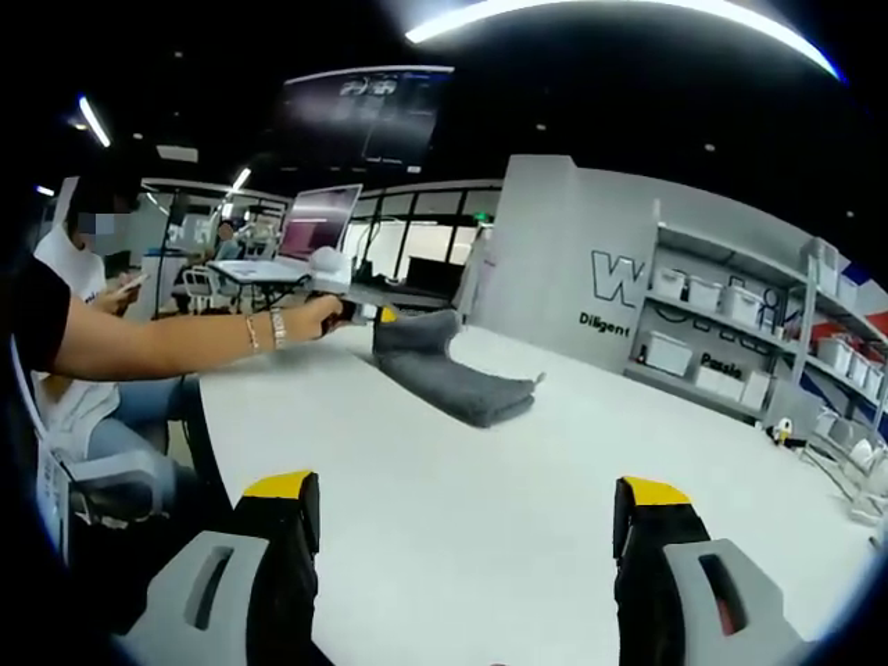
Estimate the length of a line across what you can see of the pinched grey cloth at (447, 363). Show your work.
Real size ≈ 27.0 cm
Edges: (393, 322), (517, 415)
Apparent size = sqrt((517 - 393)^2 + (415 - 322)^2) = 155 px
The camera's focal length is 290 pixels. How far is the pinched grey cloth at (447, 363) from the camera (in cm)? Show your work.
Depth = focal length * real size / apparent size = 290 * 27.0 / 155 = 50.5 cm
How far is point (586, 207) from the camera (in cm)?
257.9
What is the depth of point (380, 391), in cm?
42.7
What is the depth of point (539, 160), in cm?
271.0
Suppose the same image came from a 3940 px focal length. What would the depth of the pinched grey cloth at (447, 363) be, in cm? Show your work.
Depth = focal length * real size / apparent size = 3940 * 27.0 / 155 = 686.3 cm
